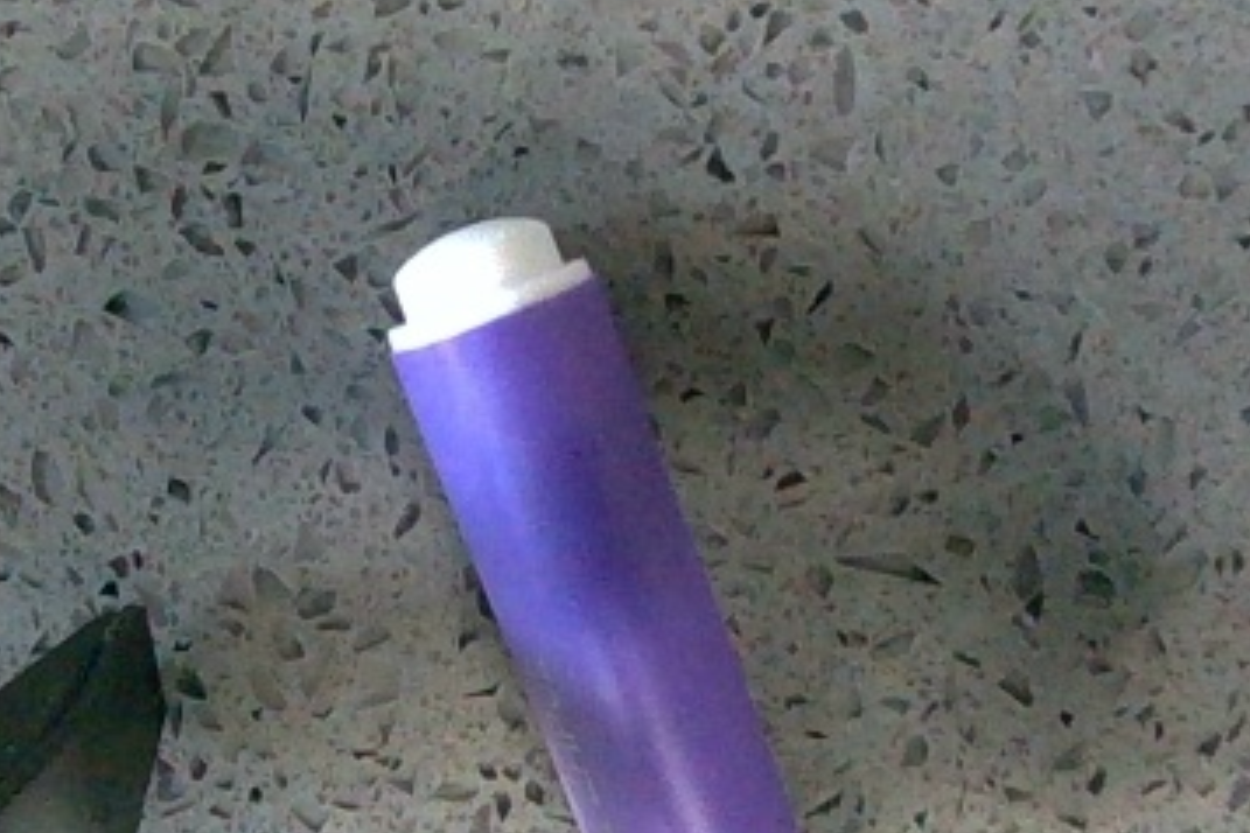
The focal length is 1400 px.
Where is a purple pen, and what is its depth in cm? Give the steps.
Location: (516, 372)
Endpoints: (555, 762), (745, 693)
Apparent size = √((745 - 555)² + (762 - 693)²) = 202 px
Physical size ≈ 1.4 cm
Depth = focal length × physical size / apparent size = 1400 × 1.4 / 202 = 9.7 cm
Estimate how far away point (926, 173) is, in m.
0.108
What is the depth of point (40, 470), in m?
0.102
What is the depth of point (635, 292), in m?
0.106
